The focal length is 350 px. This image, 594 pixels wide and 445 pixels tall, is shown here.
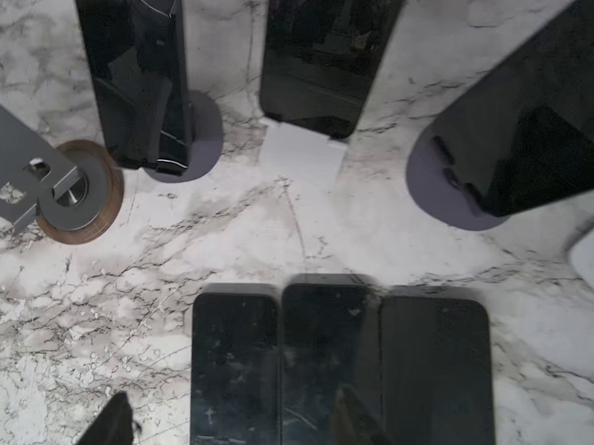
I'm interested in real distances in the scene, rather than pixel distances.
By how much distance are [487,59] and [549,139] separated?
14.7 centimetres

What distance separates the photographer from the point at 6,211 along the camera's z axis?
0.725ft

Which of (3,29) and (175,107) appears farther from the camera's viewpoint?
(3,29)

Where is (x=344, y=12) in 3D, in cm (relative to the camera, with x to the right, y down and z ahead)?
(2.3, -10.5, 19.4)

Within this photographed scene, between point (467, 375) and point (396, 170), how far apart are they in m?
0.146

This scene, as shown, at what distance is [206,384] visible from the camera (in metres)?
0.269

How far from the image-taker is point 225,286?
28.7cm

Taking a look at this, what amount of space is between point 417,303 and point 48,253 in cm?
31.6

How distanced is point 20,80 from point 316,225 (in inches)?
12.91

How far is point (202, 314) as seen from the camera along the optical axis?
27.4 centimetres

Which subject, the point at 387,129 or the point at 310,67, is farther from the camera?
the point at 387,129

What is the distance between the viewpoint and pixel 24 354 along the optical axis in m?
0.272

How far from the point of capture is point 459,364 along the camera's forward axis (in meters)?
0.277

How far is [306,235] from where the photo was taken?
29.4 cm

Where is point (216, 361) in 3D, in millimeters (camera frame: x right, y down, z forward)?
(-65, 104, 271)

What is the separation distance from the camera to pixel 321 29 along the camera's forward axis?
0.669 feet

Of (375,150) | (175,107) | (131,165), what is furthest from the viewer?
(375,150)

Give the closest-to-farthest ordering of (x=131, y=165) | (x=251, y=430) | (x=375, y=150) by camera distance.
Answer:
(x=131, y=165), (x=251, y=430), (x=375, y=150)

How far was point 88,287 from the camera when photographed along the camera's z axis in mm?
282

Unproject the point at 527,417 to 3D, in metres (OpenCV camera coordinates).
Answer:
(0.152, 0.125, 0.284)

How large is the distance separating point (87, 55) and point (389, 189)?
241 millimetres

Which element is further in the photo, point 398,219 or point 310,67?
point 398,219

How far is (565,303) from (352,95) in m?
0.207
